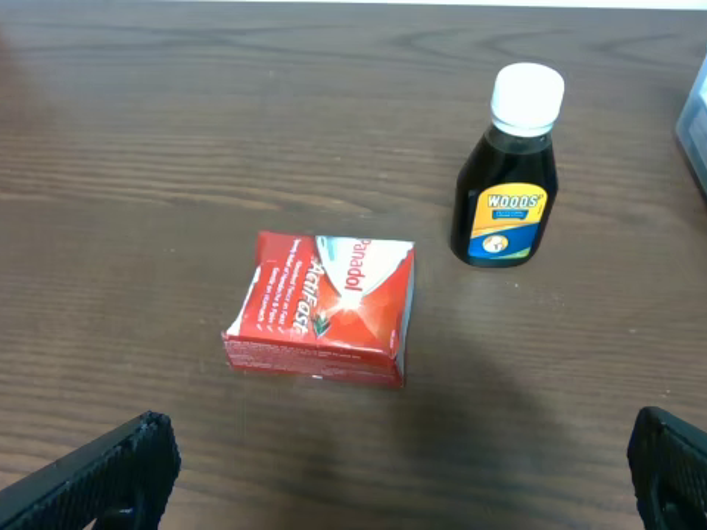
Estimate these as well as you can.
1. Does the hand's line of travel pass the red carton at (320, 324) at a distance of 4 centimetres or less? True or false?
False.
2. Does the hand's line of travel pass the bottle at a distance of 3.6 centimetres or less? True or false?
False.
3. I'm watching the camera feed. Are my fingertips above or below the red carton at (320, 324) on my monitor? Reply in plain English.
In the photo, the fingertips are below the red carton at (320, 324).
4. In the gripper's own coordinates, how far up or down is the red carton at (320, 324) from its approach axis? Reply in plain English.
Move the gripper 5 centimetres down.
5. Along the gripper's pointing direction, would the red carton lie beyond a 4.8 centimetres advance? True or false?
True.
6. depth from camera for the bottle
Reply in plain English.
23 centimetres, roughly.
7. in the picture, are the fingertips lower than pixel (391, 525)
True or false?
False.
